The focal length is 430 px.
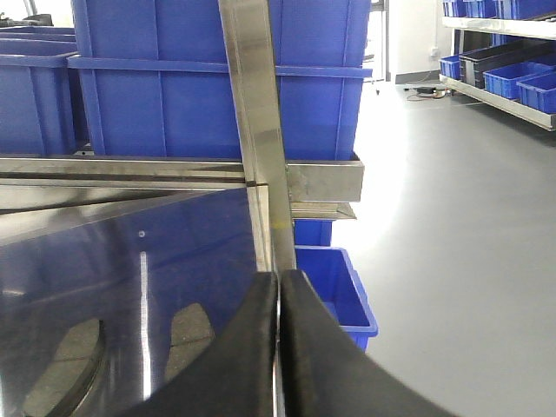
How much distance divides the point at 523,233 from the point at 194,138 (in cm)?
217.9

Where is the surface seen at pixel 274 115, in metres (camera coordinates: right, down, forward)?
(-0.007, -0.116, 0.625)

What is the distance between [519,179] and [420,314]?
1690mm

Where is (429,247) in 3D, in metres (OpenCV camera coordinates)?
(0.788, 0.270, 2.254)

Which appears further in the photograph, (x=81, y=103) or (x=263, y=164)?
(x=81, y=103)

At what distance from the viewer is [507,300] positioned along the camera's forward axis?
5.912 ft

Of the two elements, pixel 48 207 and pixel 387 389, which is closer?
pixel 387 389

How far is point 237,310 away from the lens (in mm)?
101

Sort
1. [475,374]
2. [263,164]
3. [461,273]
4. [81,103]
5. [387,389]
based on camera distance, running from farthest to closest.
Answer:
[461,273] > [475,374] > [81,103] > [263,164] > [387,389]

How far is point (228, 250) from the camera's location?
1.588ft

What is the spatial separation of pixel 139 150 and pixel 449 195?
8.554 feet

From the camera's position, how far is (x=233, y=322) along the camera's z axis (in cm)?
9.3

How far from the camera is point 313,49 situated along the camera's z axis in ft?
2.296

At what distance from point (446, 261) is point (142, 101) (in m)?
1.825

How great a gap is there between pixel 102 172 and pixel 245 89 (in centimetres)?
27.7

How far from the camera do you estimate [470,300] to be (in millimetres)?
1820

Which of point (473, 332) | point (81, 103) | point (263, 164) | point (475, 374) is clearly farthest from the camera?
point (473, 332)

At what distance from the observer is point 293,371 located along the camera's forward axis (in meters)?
0.079

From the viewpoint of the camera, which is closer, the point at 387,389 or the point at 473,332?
the point at 387,389

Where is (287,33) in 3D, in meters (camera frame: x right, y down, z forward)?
(0.013, -0.259, 0.686)

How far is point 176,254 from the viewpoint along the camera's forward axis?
485 mm

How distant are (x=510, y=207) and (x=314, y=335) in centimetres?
287.7

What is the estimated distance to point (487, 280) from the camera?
1.949 meters
